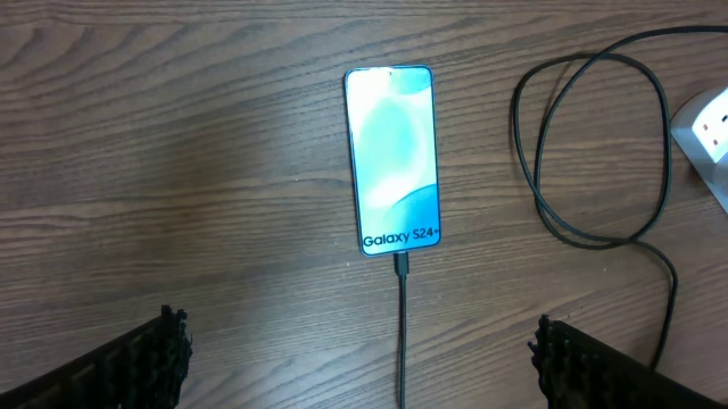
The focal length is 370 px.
<question>What's the distance to pixel <82, 178> from the camera position?</question>
<answer>~27.1 centimeters.</answer>
<question>Identify the one closer to the camera: pixel <406, 242> or pixel <112, 140>.</question>
<answer>Pixel <112, 140>.</answer>
<question>Which is more close to camera, pixel <666, 263> or pixel <81, 392>?</question>
<answer>Pixel <81, 392>.</answer>
<question>is pixel <281, 276> further away than 50 centimeters from cam
True or false?</question>
<answer>False.</answer>
<question>Depth reading at pixel <496, 49>?</question>
<answer>~33.0 centimeters.</answer>
